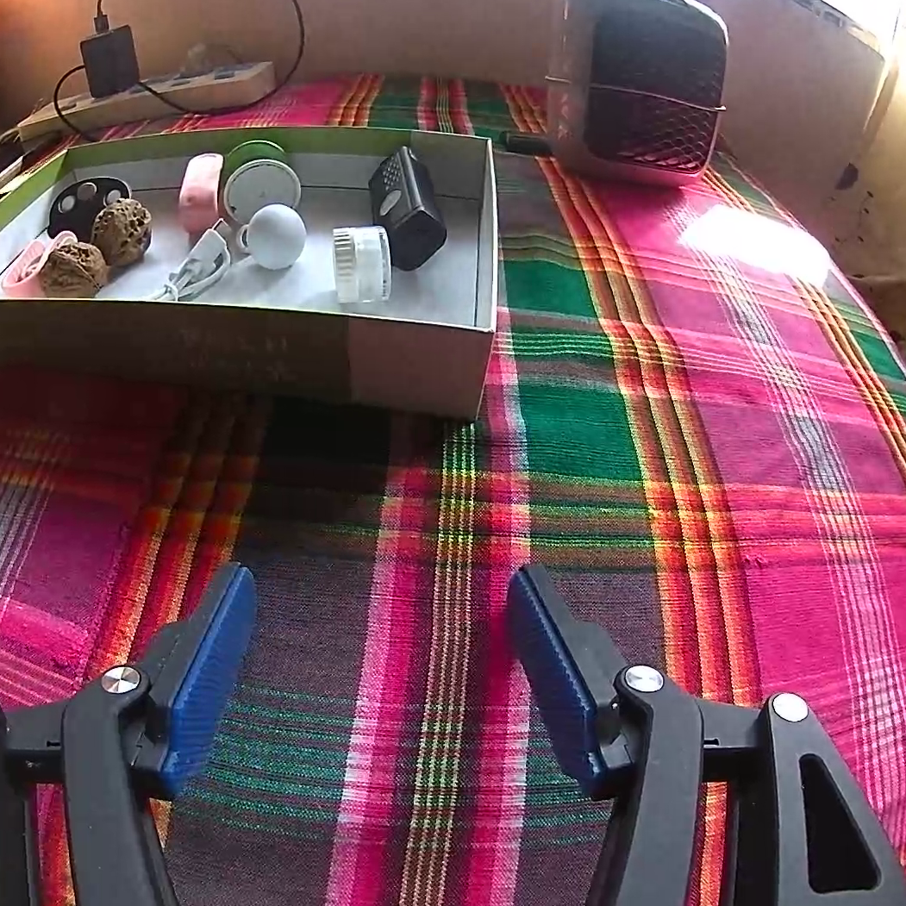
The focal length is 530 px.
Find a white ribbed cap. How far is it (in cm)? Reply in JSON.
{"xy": [359, 246], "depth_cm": 16.9}
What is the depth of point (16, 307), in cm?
14.5
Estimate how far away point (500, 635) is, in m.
0.118
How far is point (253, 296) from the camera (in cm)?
19.4
